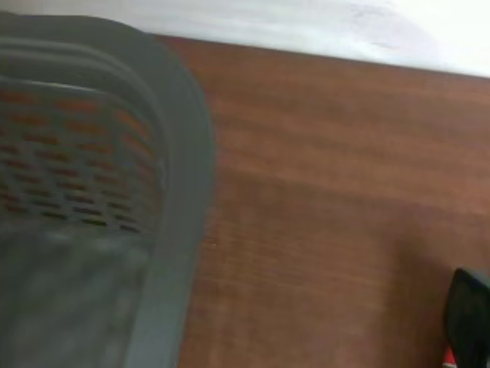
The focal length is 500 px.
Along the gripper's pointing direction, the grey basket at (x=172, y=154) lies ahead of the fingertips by 0.096 m.
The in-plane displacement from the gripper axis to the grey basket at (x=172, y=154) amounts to 0.012 m left and 0.022 m down.
